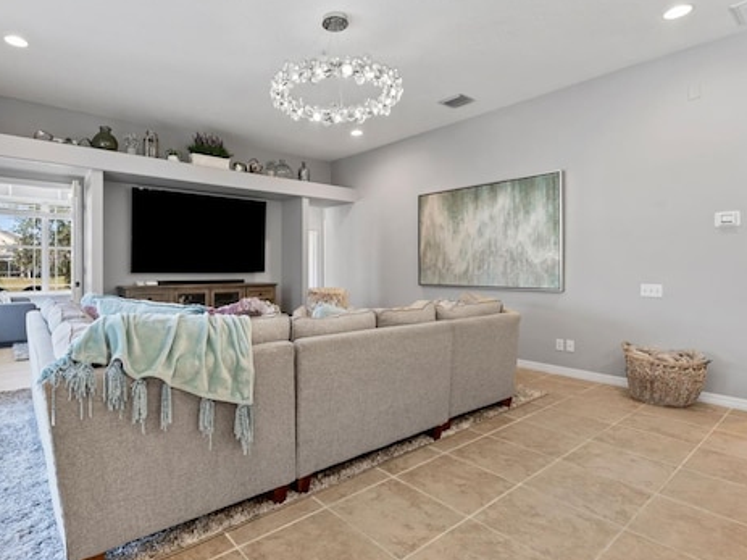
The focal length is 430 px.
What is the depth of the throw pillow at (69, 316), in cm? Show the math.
Opposite edges: (47, 326), (91, 319)
Physical size ≈ 24.1 cm
Size in the image = √((91 - 47)² + (326 - 319)²) = 45 px
Depth = focal length × physical size / size in the image = 430 × 24.1 / 45 = 230.3 cm
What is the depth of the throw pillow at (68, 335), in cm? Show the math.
Opposite edges: (84, 321), (54, 357)
Physical size ≈ 19.0 cm
Size in the image = √((84 - 54)² + (357 - 321)²) = 47 px
Depth = focal length × physical size / size in the image = 430 × 19.0 / 47 = 173.8 cm
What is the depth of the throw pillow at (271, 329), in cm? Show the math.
Opposite edges: (251, 329), (290, 329)
Physical size ≈ 18.0 cm
Size in the image = 290 - 251 = 39 px
Depth = focal length × physical size / size in the image = 430 × 18.0 / 39 = 198.5 cm
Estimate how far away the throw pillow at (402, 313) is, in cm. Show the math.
Opposite edges: (375, 318), (435, 309)
Physical size ≈ 37.3 cm
Size in the image = √((435 - 375)² + (318 - 309)²) = 61 px
Depth = focal length × physical size / size in the image = 430 × 37.3 / 61 = 262.9 cm
